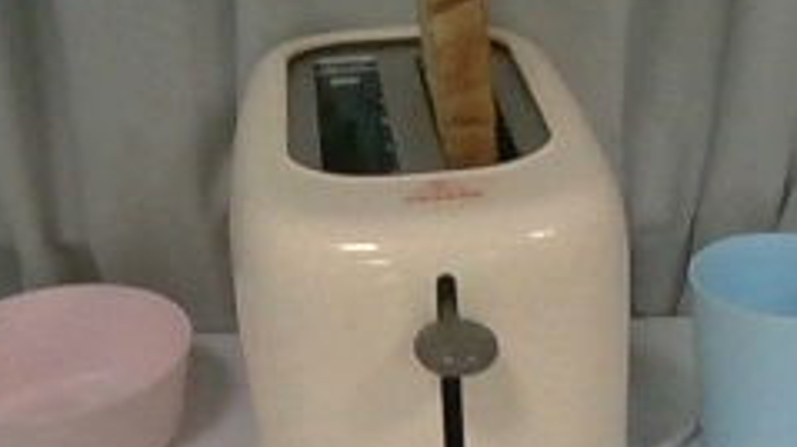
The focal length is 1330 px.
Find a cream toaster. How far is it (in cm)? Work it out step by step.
Position in the image: (431, 318)
Endpoints: (241, 330), (625, 330)
Apparent size = 625 - 241 = 384 px
True size ≈ 12.3 cm
Depth = focal length × true size / apparent size = 1330 × 12.3 / 384 = 42.6 cm
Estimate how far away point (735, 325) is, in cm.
52.2
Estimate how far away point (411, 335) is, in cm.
40.3
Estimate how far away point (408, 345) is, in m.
0.40
